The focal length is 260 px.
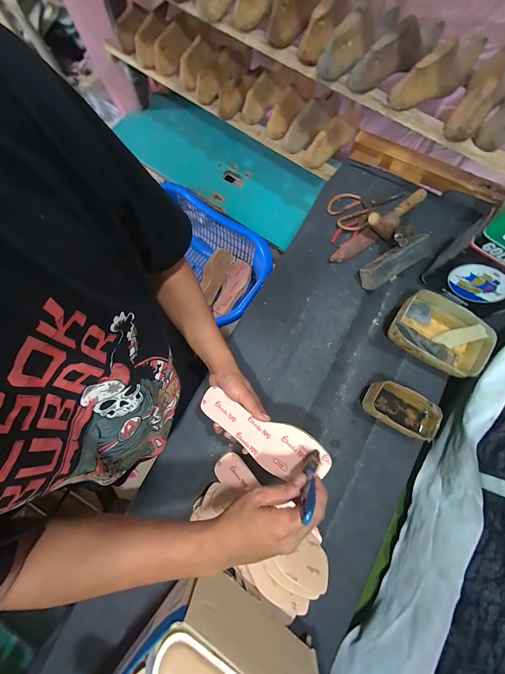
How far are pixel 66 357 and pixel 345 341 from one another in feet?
1.777

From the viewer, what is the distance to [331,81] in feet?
1.762

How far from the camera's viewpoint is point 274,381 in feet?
1.924

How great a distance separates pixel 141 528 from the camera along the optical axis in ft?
1.075

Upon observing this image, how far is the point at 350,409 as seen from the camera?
60.3 centimetres

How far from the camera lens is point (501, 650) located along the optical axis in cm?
42.0

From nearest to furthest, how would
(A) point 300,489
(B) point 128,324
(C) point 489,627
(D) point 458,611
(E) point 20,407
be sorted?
(E) point 20,407 → (B) point 128,324 → (A) point 300,489 → (C) point 489,627 → (D) point 458,611

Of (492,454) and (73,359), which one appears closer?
(73,359)

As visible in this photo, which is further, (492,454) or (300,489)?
(492,454)

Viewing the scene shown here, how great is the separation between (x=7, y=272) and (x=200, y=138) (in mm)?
1196

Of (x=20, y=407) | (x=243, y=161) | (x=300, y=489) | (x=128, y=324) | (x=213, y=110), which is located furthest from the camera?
(x=243, y=161)

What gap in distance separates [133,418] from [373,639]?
0.806 meters

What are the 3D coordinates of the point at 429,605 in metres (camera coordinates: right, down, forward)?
(0.390, 0.592, 0.584)

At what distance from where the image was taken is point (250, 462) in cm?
53.5

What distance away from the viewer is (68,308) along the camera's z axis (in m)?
0.213

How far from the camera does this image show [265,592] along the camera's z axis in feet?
1.447

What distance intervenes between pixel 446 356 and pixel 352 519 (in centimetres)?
39.4

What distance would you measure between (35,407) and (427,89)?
2.625 ft

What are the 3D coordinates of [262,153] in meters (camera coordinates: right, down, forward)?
(0.039, -0.714, 1.035)

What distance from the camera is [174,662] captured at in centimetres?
34.5

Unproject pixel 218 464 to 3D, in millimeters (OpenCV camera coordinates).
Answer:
(-69, 261, 542)

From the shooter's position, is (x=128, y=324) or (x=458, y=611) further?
(x=458, y=611)

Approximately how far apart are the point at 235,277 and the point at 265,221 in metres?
0.246
